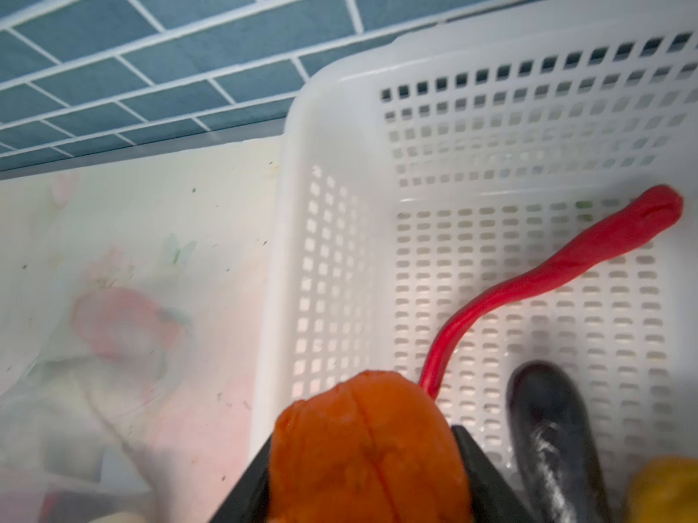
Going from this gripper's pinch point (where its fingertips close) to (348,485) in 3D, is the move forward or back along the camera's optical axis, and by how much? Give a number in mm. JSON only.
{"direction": "back", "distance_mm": 29}

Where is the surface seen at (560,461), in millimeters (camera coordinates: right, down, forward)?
(104, 92, 136)

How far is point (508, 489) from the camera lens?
0.07 meters

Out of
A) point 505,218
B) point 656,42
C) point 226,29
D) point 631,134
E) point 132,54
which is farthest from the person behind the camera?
point 132,54

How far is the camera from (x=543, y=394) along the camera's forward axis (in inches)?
5.95

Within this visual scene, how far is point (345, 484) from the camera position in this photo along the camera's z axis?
6.3 cm

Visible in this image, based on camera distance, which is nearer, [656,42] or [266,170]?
[656,42]

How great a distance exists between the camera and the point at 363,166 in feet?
0.68

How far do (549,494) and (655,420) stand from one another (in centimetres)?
9.3

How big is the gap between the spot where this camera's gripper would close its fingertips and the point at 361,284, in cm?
13.0

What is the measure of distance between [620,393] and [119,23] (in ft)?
1.45

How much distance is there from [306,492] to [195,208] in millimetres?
326

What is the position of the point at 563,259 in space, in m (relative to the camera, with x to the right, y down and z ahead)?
(0.137, -0.001, 0.180)

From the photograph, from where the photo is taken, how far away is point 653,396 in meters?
0.17

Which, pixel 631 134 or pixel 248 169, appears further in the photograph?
pixel 248 169

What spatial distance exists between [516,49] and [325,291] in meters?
0.15

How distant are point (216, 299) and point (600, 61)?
1.052 feet

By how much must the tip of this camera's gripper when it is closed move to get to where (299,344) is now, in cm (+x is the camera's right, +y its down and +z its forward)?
(-3.0, -1.2, 6.5)

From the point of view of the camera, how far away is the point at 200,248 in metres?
0.32

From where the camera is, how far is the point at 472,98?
163 millimetres

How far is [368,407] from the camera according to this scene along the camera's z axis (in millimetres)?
72

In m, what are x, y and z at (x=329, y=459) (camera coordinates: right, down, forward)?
(-0.004, 0.043, 0.066)

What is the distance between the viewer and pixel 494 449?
0.623ft

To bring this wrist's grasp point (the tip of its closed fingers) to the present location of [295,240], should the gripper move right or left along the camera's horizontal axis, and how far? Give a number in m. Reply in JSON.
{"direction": "left", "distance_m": 0.032}

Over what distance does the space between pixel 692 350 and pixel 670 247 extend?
0.06 meters

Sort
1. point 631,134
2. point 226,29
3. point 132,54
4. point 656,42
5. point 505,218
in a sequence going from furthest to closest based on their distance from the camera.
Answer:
point 132,54 → point 226,29 → point 505,218 → point 631,134 → point 656,42
